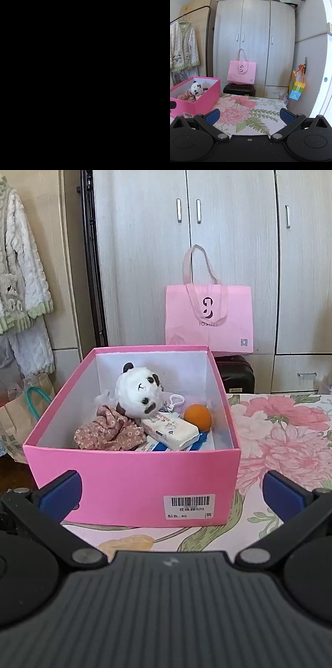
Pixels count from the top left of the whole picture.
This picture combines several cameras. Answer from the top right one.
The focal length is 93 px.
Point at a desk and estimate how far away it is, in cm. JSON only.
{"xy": [248, 109], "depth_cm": 44.9}
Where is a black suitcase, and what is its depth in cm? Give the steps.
Location: (239, 89)
Opposite edges: (224, 87), (255, 90)
Size in pixels = √((255 − 224)² + (90 − 87)²) = 31 px
Real size ≈ 36.1 cm
Distance = focal length × real size ÷ size in pixels = 93 × 36.1 ÷ 31 = 108.3 cm
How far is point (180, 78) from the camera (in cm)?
129.1
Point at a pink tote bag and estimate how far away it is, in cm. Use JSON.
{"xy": [241, 72], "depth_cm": 104.4}
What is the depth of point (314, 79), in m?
0.622
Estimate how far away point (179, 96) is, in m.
0.368
